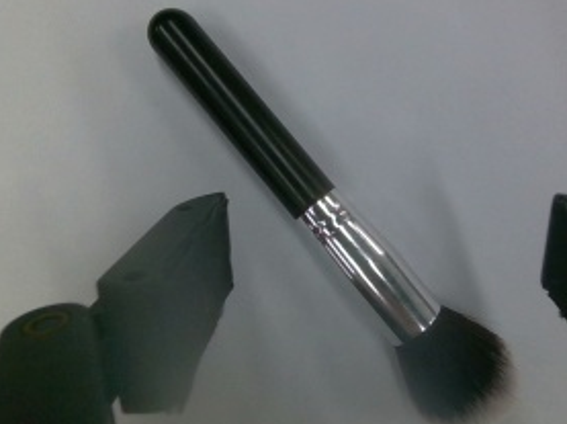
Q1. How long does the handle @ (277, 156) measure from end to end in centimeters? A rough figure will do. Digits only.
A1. 8

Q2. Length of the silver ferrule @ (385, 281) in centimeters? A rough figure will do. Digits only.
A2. 5

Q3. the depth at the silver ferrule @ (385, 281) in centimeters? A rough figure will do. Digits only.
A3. 14

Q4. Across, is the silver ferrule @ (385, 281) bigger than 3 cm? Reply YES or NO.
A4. NO

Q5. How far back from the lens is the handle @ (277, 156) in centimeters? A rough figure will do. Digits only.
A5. 14

